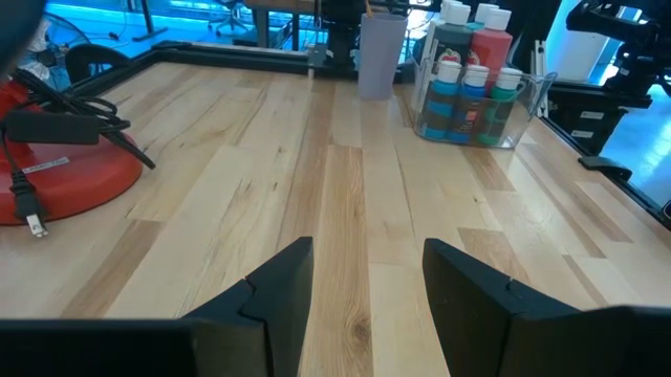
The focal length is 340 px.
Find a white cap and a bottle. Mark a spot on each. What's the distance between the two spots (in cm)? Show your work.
White cap: pixel (497, 20), depth ~ 42.6 cm
Bottle: pixel (472, 93), depth ~ 43.8 cm
Gap in the image plane ~ 9.4 cm
Depth gap = 43.8 - 42.6 = 1.2 cm
Straight-line distance = sqrt(gap in the image plane**2 + depth gap**2) = sqrt(9.4**2 + 1.2**2) = 9.5 cm
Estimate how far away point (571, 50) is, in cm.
351.9
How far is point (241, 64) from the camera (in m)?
0.69
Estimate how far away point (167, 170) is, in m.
0.37
